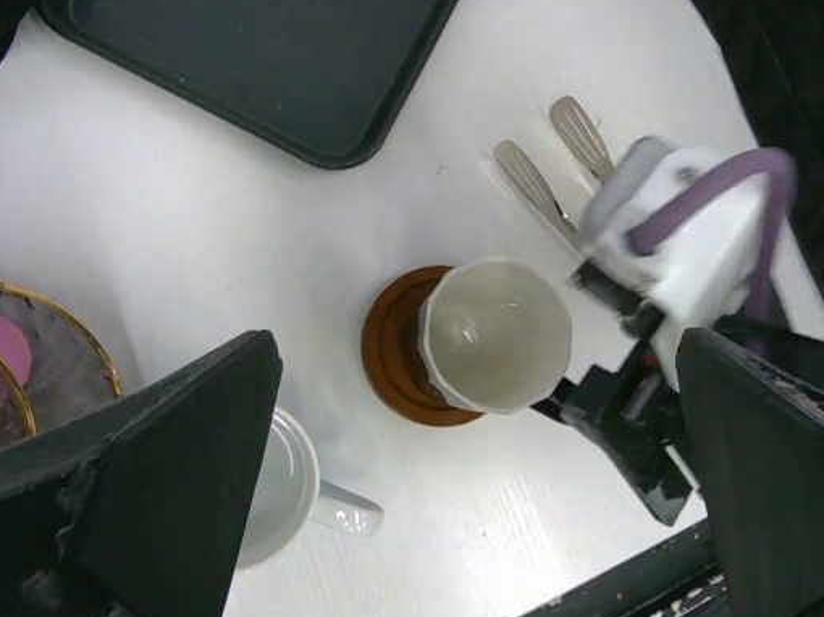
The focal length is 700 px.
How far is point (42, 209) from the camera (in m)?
0.426
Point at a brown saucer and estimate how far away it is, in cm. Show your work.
Location: (393, 351)
Edges: (397, 278), (430, 426)
Size in the image = sqrt((430 - 397)^2 + (426 - 278)^2) = 152 px
Real size ≈ 10.1 cm
Depth = focal length * real size / size in the image = 700 * 10.1 / 152 = 46.5 cm
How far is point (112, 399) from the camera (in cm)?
40.3
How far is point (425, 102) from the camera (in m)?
0.516
